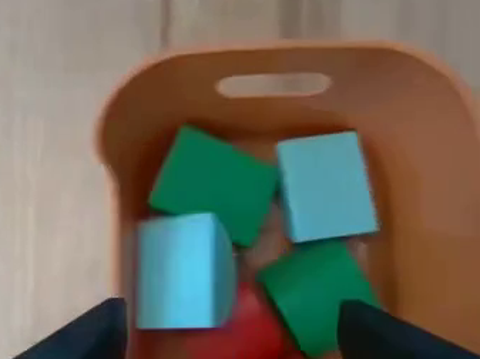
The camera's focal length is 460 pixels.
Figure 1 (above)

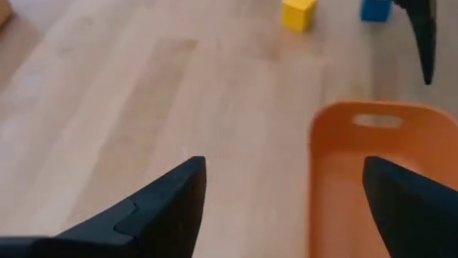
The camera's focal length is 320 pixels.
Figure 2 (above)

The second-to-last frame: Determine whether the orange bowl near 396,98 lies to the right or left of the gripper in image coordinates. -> right
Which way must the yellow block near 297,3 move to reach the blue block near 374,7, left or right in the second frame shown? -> right
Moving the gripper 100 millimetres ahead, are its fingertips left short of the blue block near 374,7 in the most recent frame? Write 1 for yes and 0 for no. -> 1
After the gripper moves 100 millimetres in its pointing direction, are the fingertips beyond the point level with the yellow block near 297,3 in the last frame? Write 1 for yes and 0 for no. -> 0
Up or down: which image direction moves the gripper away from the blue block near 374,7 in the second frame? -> down
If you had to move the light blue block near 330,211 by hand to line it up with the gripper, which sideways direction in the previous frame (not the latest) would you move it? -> left
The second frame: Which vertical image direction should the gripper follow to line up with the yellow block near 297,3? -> up
